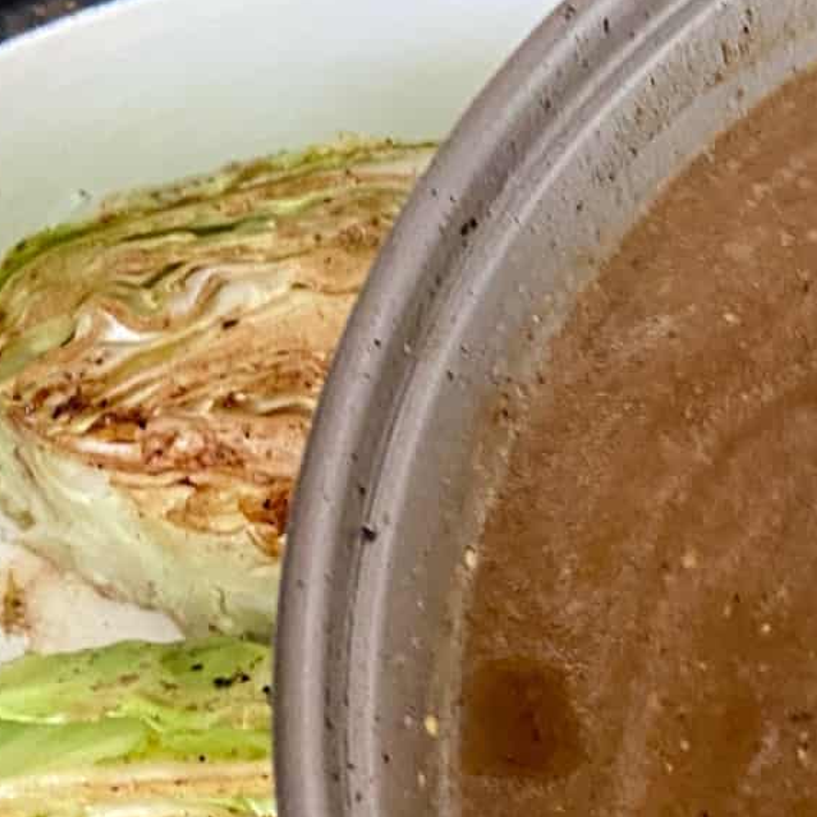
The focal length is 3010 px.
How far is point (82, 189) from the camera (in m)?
0.486
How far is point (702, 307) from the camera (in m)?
0.384
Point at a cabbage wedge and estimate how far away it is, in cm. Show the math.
Location: (166, 371)
Edges: (36, 547), (341, 141)
Apparent size = sqrt((341 - 36)^2 + (547 - 141)^2) = 508 px
True size: about 8.0 cm
Distance from the camera = focal length * true size / apparent size = 3010 * 8.0 / 508 = 47.4 cm
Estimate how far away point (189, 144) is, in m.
0.488
